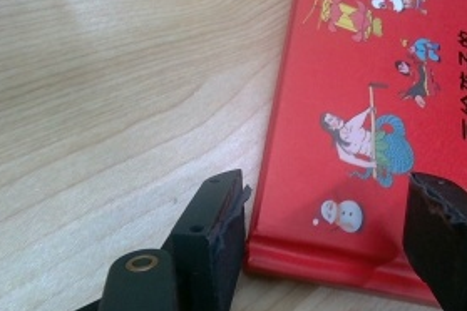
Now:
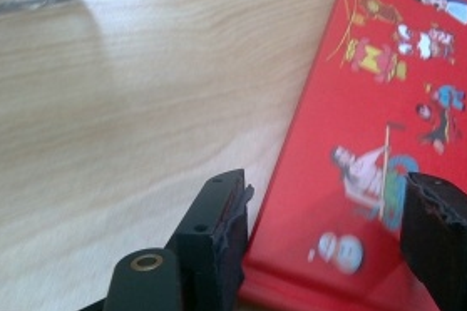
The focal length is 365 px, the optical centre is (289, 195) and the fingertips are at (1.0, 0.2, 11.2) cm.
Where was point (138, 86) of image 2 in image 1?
[102, 30]
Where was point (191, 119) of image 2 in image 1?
[161, 62]
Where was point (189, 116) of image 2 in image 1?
[159, 59]
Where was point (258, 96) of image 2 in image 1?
[227, 37]
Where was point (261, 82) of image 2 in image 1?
[229, 24]
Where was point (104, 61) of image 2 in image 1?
[64, 5]
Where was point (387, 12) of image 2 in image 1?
out of view
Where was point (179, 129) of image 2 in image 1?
[150, 73]
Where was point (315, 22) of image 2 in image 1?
out of view
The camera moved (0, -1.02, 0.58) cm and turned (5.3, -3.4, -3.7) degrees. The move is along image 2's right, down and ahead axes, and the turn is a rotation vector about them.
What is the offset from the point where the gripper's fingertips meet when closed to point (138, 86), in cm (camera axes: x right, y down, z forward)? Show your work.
In image 1: (102, 30)
Lens distortion: small
With the camera's turn undone = (102, 30) rotated by (-5.3, 3.4, 3.7) degrees = (144, 63)
Shift in y = 63 - 86 = -23 px
Pixels from centre = 63 - 195 = -132 px
Depth = (focal length · move down - pixels from centre · move ahead) / shift = (365 · (-1.02) - (-132) · 0.58) / (-23) = (-372.3 - (-76.56)) / (-23) = -295.74 / (-23) = 12.9 cm
Right of the camera = (x - centre x) · depth / focal length = (138 - 289) · 12.9 / 365 = -5.3 cm
Down from the camera = (y - centre y) · depth / focal length = (86 - 195) · 12.9 / 365 = -3.9 cm
From the fingertips = (right, down, depth) - fingertips = (-5.3, -3.9, 12.9) - (1.0, 0.2, 11.2) = (-6.3, -4.1, 1.7) cm
Between the fingers? no
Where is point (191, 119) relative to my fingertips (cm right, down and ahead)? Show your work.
In image 1: (161, 62)
Lens distortion: small
With the camera's turn undone = (161, 62) rotated by (-5.3, 3.4, 3.7) degrees = (195, 94)
Shift in y = 94 - 119 = -25 px
Pixels from centre = 94 - 195 = -101 px
Depth = (focal length · move down - pixels from centre · move ahead) / shift = (365 · (-1.02) - (-101) · 0.58) / (-25) = (-372.3 - (-58.58)) / (-25) = -313.72 / (-25) = 12.5 cm
Right of the camera = (x - centre x) · depth / focal length = (191 - 289) · 12.5 / 365 = -3.4 cm
Down from the camera = (y - centre y) · depth / focal length = (119 - 195) · 12.5 / 365 = -2.6 cm
From the fingertips = (right, down, depth) - fingertips = (-3.4, -2.6, 12.5) - (1.0, 0.2, 11.2) = (-4.4, -2.8, 1.3) cm
Between the fingers? no
